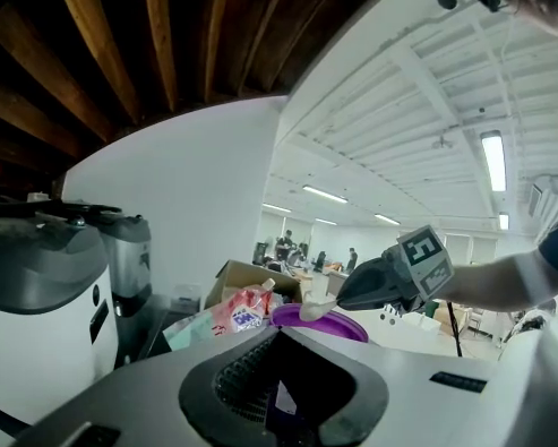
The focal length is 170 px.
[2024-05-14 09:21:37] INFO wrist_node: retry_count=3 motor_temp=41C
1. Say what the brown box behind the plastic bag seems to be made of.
Cardboard
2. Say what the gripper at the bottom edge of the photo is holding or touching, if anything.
The gripper at the bottom edge doesn't appear to be holding anything.
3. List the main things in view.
Purple bowl, cardboard box, plastic bag, dark gripper with square markers, arm, table, ceiling lights, people in the background
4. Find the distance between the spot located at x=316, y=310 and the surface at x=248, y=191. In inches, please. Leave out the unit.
52.1
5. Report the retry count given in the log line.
3 retries
